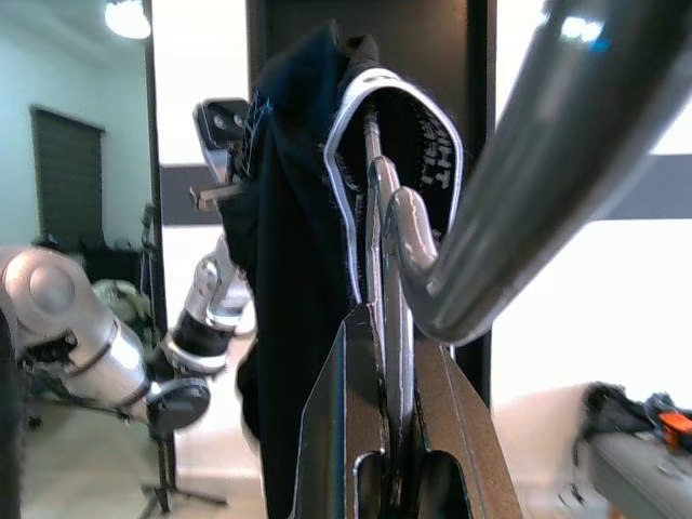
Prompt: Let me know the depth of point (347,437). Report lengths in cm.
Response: 6.3 cm.

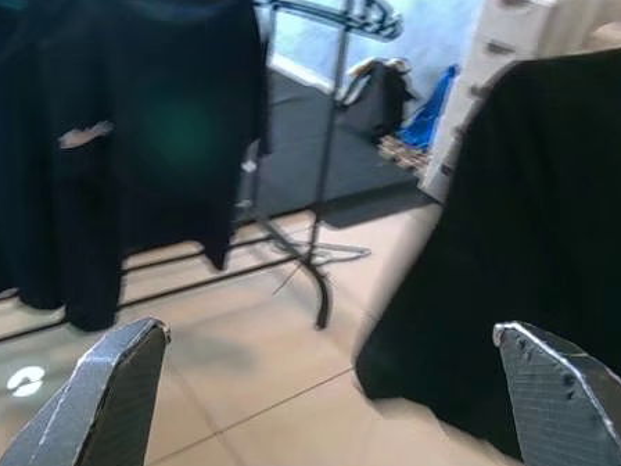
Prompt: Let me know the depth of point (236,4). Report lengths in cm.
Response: 86.1 cm.

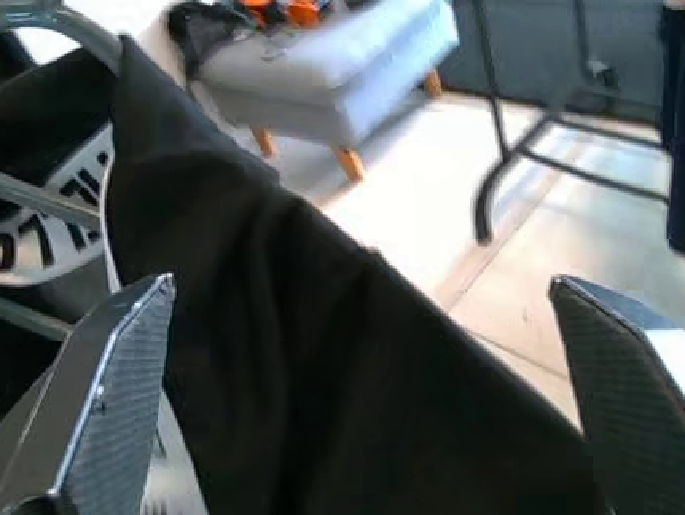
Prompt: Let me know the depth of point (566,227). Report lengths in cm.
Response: 120.4 cm.

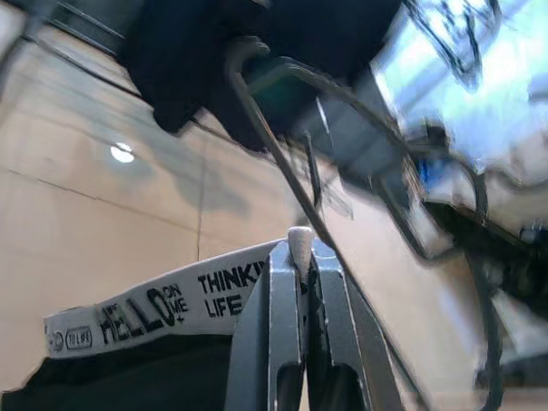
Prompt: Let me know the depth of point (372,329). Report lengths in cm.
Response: 7.3 cm.

